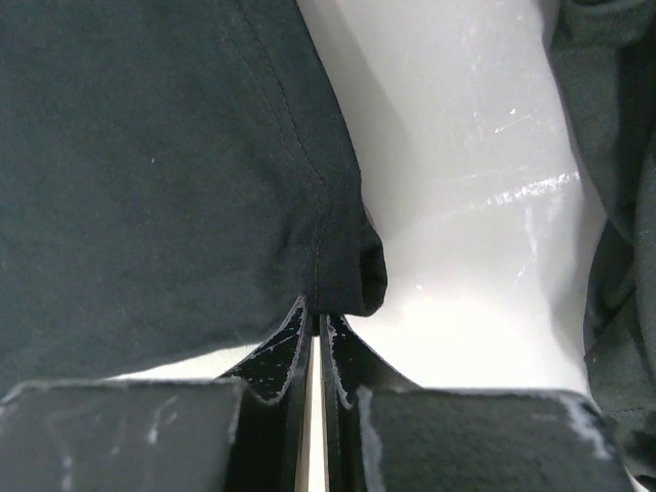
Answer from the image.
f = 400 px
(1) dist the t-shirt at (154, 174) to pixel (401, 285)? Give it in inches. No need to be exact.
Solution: Roughly 4 inches.
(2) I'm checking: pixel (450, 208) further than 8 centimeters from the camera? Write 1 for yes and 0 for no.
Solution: 1
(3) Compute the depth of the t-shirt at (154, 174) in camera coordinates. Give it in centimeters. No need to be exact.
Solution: Roughly 15 centimeters.
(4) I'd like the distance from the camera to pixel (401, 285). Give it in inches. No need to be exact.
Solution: Roughly 6 inches.
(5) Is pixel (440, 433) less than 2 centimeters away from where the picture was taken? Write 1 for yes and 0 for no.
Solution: 0
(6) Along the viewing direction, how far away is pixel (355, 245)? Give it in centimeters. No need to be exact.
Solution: Roughly 14 centimeters.
